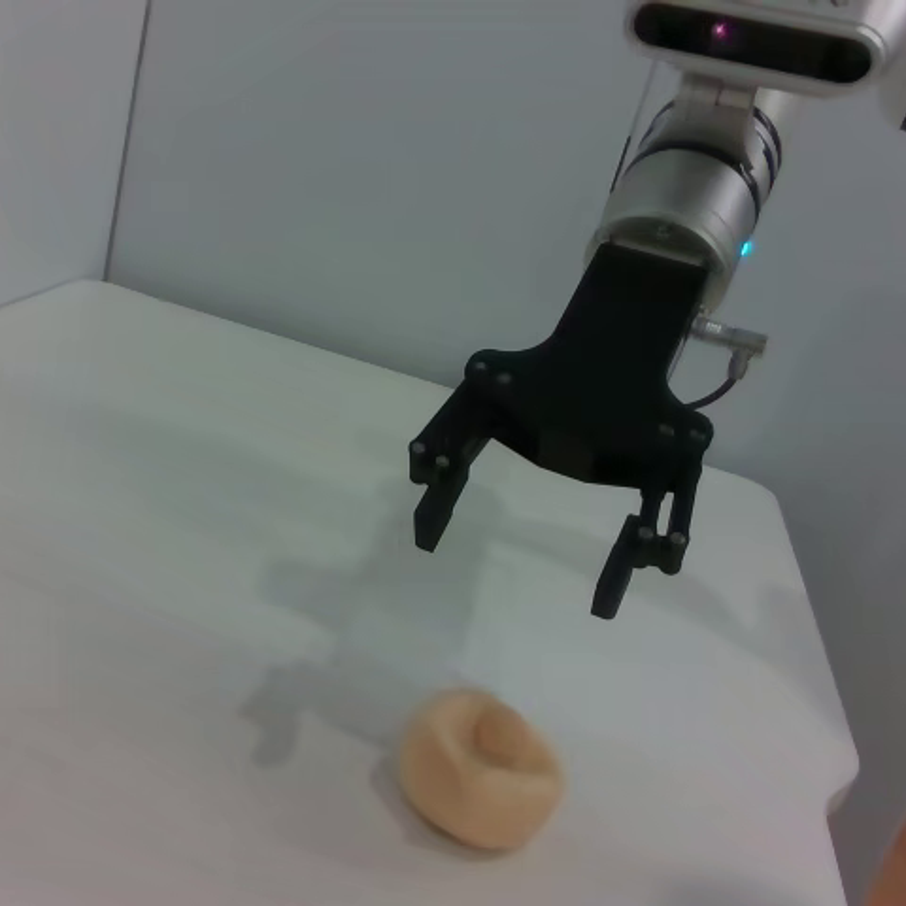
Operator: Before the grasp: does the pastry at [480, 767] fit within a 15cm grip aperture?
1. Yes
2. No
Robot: 1. Yes
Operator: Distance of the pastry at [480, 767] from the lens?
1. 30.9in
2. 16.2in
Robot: 2. 16.2in
